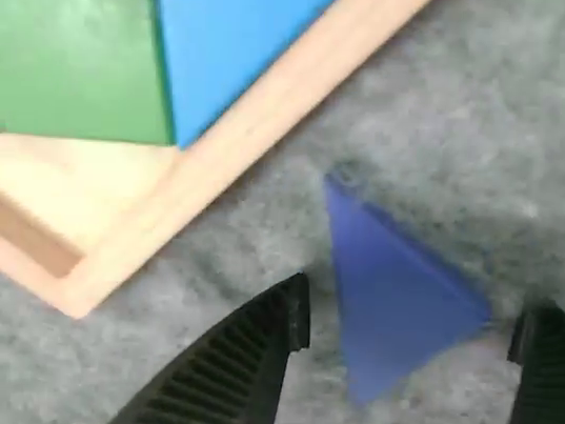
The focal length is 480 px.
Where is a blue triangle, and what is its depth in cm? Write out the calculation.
Location: (407, 304)
Opposite edges: (337, 290), (463, 277)
Apparent span = sqrt((463 - 337)**2 + (290 - 277)**2) = 127 px
Actual span ~ 3.4 cm
Distance = focal length * actual span / apparent span = 480 * 3.4 / 127 = 12.9 cm
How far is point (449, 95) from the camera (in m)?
0.106
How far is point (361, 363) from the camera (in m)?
0.145
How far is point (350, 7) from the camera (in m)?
0.095
